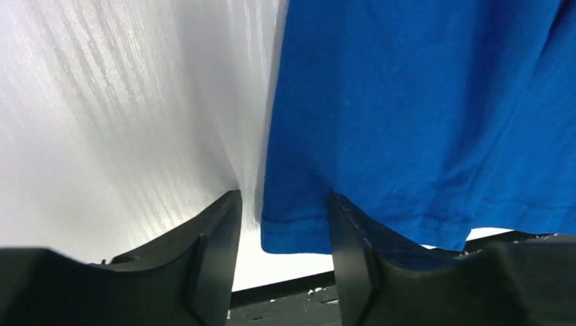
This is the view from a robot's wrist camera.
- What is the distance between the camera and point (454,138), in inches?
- Somewhere near 5.8 inches.
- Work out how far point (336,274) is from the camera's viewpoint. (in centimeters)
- Roughly 12.2 centimeters.
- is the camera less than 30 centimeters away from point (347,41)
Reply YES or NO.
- YES
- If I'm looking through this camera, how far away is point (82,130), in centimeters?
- Looks like 12.1 centimeters.
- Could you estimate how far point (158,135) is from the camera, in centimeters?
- Depth: 12.7 centimeters.
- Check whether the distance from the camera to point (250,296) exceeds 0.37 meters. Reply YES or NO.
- NO
